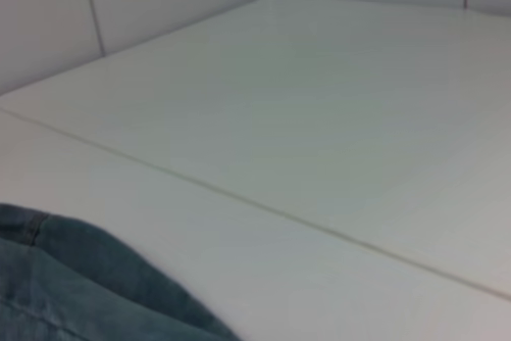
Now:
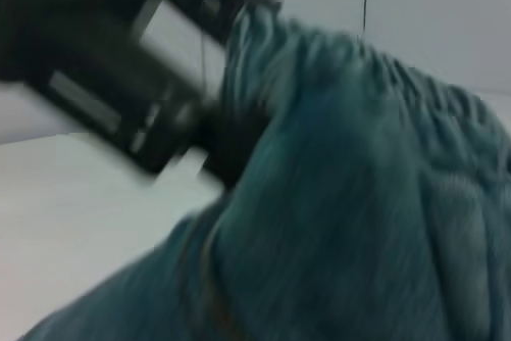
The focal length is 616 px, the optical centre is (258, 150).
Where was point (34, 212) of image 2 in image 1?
out of view
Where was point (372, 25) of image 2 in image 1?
out of view
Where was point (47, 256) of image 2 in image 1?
out of view
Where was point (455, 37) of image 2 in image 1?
out of view
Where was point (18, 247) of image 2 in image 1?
out of view
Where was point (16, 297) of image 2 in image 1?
out of view
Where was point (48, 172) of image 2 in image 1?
out of view
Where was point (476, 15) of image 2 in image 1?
out of view
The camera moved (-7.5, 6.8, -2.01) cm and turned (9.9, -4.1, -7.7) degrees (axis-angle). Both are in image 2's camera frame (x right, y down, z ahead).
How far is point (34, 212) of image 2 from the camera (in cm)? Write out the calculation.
Match in image 1: out of view, so can't triangulate
Estimated depth ≈ 55.8 cm
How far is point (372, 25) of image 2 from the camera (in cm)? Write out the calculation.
Match in image 1: out of view, so can't triangulate
Estimated depth ≈ 122.4 cm
